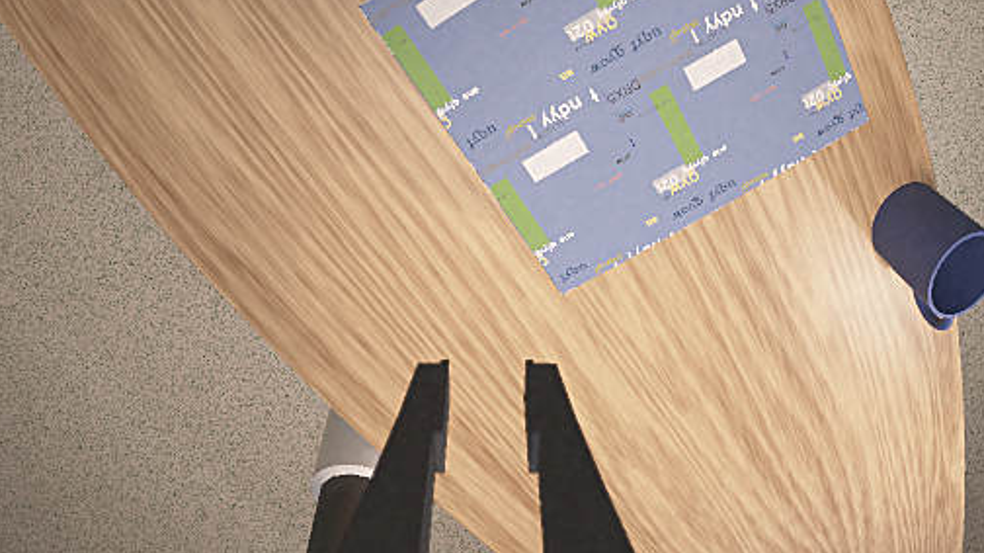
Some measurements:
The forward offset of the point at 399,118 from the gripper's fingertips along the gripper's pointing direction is 29.2 cm.
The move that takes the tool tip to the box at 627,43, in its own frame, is 7.5 cm right, 3.6 cm up and 23.5 cm forward.
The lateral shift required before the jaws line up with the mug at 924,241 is 31.5 cm right.
